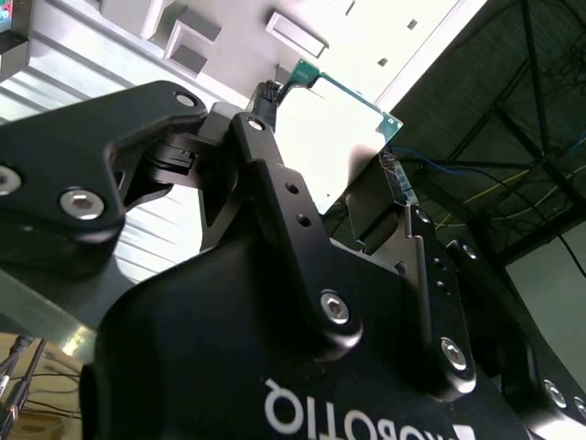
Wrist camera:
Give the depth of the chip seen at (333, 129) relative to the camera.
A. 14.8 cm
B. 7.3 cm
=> A
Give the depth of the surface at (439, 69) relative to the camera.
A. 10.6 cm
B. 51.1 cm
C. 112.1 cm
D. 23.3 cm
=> C
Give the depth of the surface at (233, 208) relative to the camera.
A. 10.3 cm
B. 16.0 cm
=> A
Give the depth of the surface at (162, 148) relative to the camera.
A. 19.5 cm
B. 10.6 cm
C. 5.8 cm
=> B
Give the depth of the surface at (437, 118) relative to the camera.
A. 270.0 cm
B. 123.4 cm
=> B
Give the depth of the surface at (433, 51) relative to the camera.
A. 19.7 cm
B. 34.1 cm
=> B
